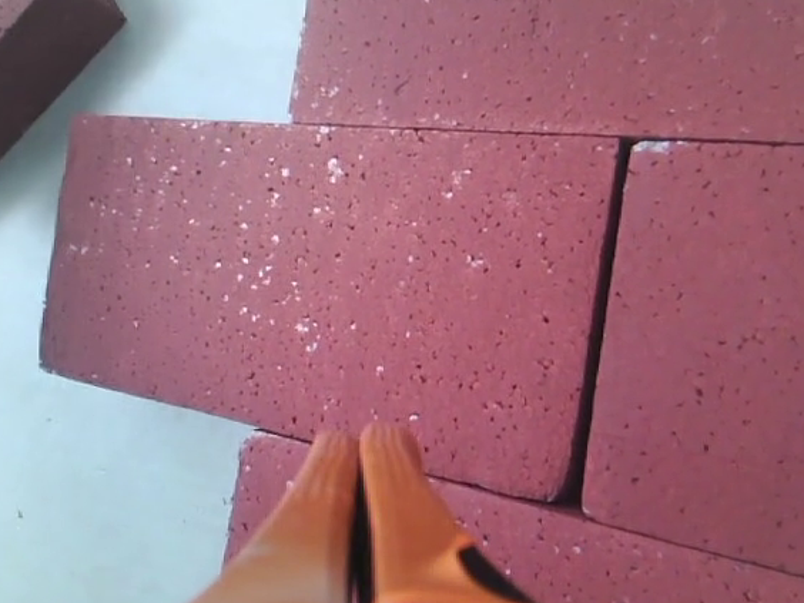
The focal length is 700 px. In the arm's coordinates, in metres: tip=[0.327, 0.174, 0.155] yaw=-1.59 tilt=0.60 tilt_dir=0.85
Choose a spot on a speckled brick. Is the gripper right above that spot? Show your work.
Speckled brick: at (704, 459)
Spot straight below the gripper: (527, 402)
Gap right in the picture: about 0.051 m
Gap up in the picture: about -0.012 m
Picture right, in the arm's axes = (cos(yaw), sin(yaw)) = (cos(-1.59), sin(-1.59)) = (-0.019, -1.000)
Picture up, in the arm's axes = (-sin(yaw), cos(yaw)) = (1.000, -0.019)
Move = gap right * picture right + gap up * picture up = 0.051 * (-0.019, -1.000) + (-0.012) * (1.000, -0.019) = (-0.013, -0.051) m
Goal = tip + move = (0.327, 0.174) + (-0.013, -0.051) = (0.314, 0.123) m
Length of the move = sqrt((-0.013)^2 + (-0.051)^2) = 0.053 m
Lined up (within 0.02 m)? 0.053 >= 0.02, so no
